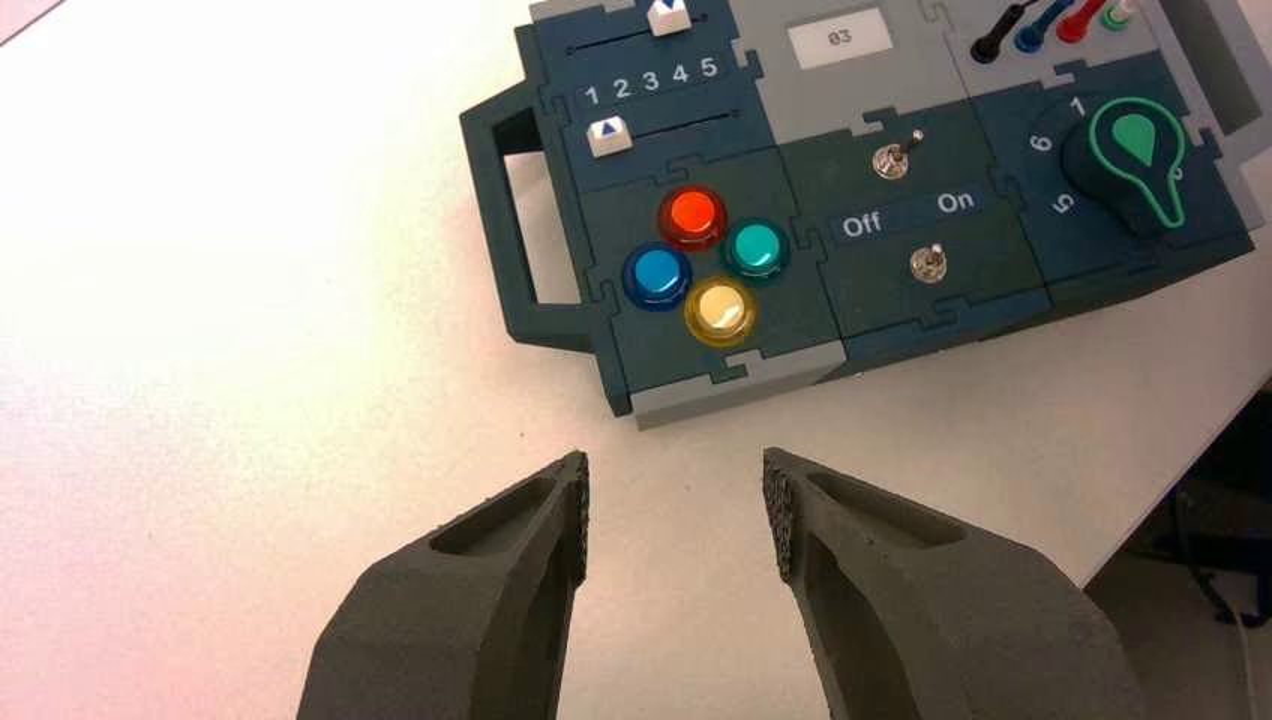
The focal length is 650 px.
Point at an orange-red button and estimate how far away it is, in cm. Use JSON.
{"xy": [690, 213], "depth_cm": 30.3}
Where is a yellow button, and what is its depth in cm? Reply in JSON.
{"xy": [722, 303], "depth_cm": 29.5}
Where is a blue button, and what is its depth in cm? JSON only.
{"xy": [656, 270], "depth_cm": 29.8}
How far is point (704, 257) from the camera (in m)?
0.308
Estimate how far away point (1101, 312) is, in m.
0.386
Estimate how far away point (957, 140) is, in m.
0.316
